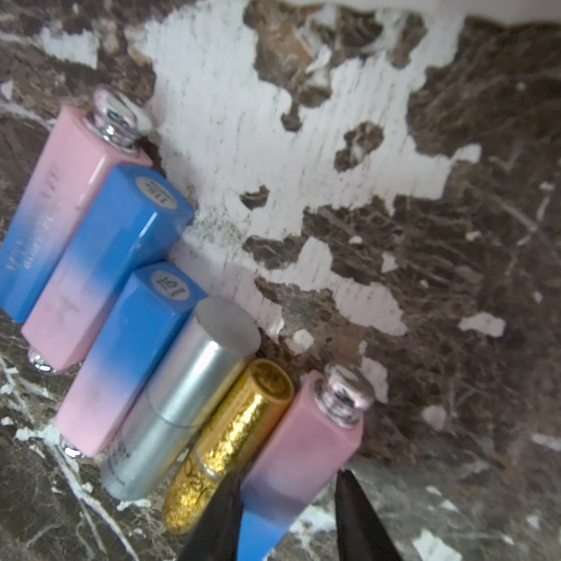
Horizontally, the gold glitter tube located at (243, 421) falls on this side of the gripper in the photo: left
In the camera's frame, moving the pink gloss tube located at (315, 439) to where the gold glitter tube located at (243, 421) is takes 2 centimetres left, 0 centimetres up and 1 centimetre forward.
